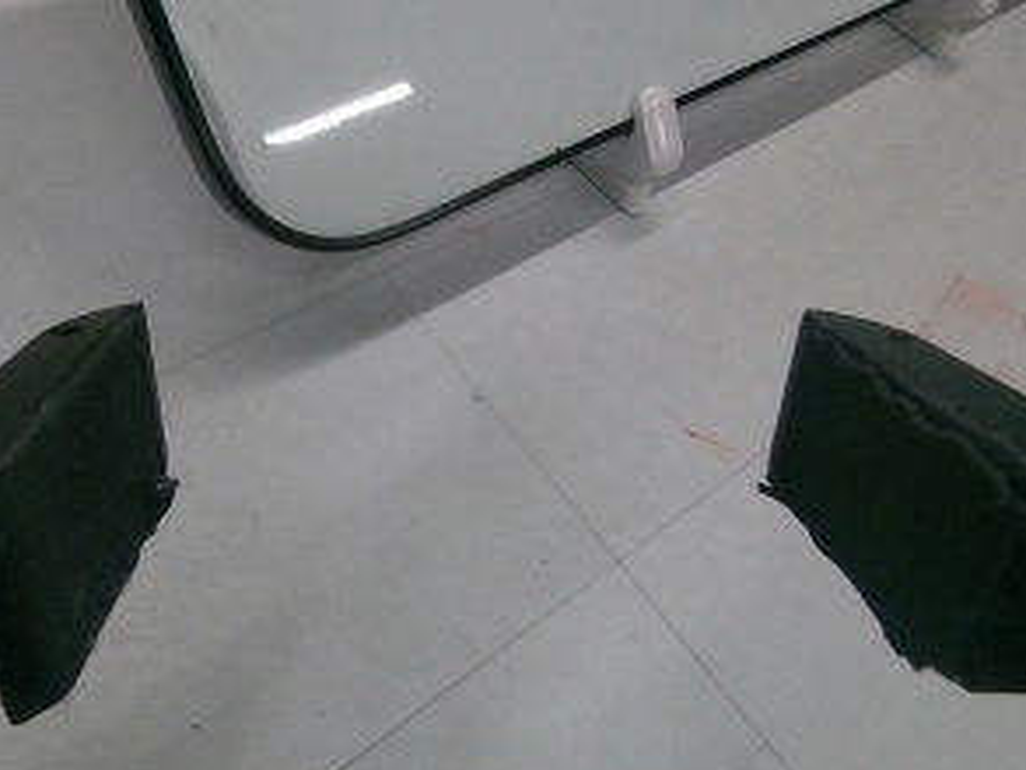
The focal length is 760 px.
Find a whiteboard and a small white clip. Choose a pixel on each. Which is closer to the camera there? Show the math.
Whiteboard: at (376, 110), depth ≈ 16.1 cm
Small white clip: at (639, 159), depth ≈ 20.5 cm
Depths: 16.1 < 20.5
Answer: whiteboard
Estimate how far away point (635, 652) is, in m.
0.16
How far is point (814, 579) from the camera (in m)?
0.17
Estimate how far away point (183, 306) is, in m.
0.18
